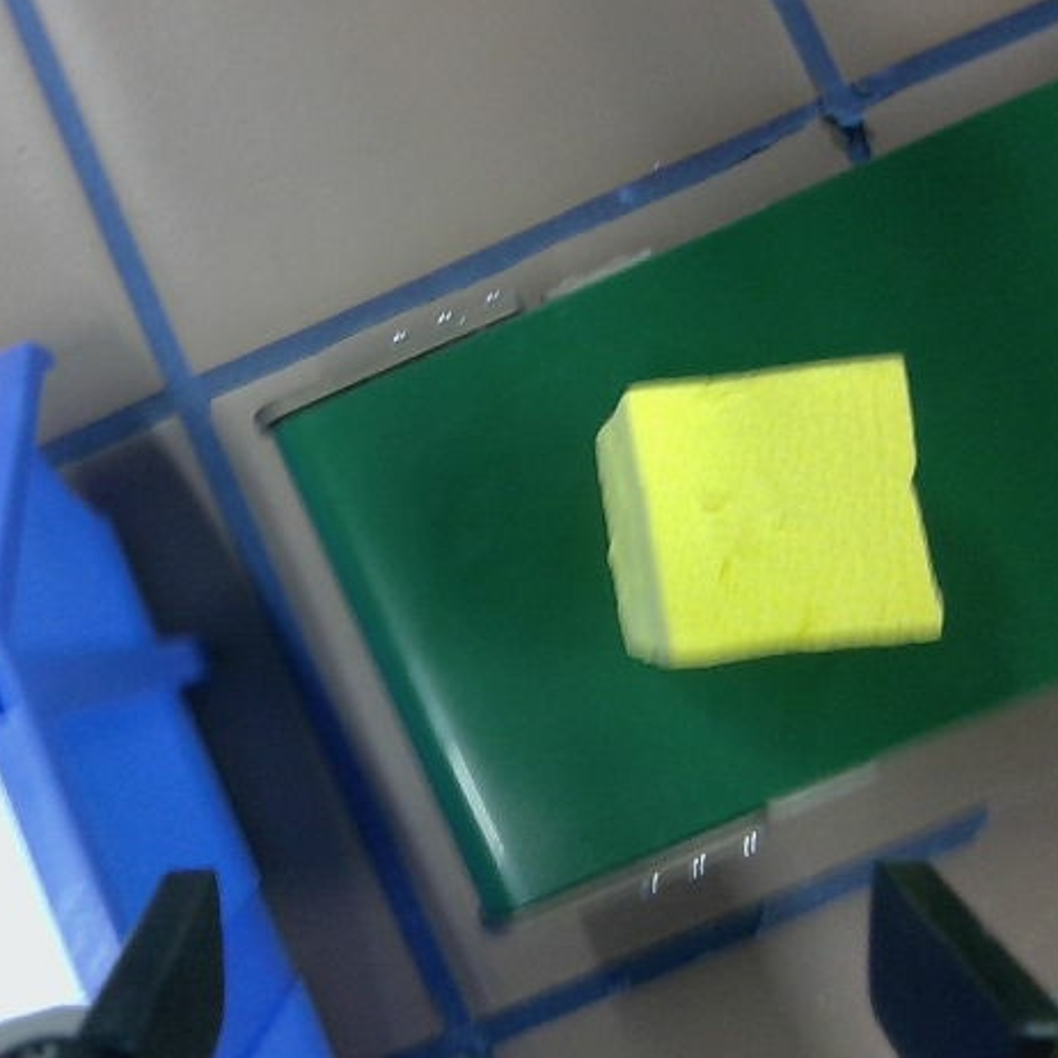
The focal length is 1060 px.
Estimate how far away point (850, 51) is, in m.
0.356
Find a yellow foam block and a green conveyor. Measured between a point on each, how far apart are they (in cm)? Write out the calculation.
Yellow foam block: at (766, 532), depth ≈ 23.0 cm
Green conveyor: at (1006, 250), depth ≈ 27.8 cm
Offset across the image ≈ 10.6 cm
Depth offset = 27.8 - 23.0 = 4.8 cm
Total distance = sqrt(offset across the image^2 + depth offset^2) = sqrt(10.6^2 + 4.8^2) = 11.6 cm
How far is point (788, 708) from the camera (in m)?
0.275
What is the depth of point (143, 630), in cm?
34.1
